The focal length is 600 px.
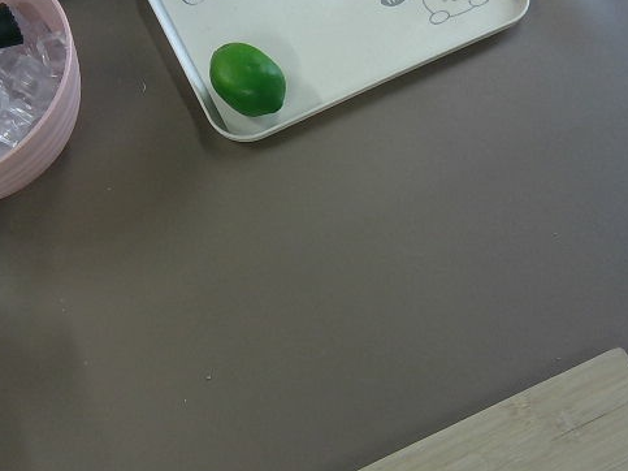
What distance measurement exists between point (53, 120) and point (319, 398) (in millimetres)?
267

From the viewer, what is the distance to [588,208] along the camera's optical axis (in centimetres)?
47.6

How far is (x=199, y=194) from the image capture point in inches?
19.11

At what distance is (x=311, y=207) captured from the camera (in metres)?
0.480

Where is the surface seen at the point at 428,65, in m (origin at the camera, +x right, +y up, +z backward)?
(0.100, 0.148, -0.524)

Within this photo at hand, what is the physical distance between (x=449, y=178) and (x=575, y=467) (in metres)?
0.223

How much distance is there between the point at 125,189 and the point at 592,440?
38.6 cm

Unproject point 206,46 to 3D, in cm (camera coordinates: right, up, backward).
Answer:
(-9.6, 16.8, -53.1)

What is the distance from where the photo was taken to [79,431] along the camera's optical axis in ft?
1.390

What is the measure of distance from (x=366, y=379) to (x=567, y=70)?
31.6 cm

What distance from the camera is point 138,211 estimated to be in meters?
0.481

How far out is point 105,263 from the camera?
466mm

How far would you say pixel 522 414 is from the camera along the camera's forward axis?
1.349 feet

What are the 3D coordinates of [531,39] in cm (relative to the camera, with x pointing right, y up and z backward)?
(19.1, 17.3, -53.2)

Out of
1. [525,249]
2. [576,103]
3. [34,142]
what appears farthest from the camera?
[576,103]

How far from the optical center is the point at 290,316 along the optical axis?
1.477 ft

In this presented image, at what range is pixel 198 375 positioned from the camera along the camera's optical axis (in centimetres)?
43.6

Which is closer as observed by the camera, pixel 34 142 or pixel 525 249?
pixel 34 142

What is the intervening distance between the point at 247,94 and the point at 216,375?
0.704 ft

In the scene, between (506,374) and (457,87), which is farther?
(457,87)

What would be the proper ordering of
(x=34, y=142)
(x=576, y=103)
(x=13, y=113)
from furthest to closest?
(x=576, y=103) > (x=13, y=113) > (x=34, y=142)

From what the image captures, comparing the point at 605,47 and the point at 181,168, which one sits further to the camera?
the point at 605,47

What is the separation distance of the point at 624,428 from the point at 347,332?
193 mm
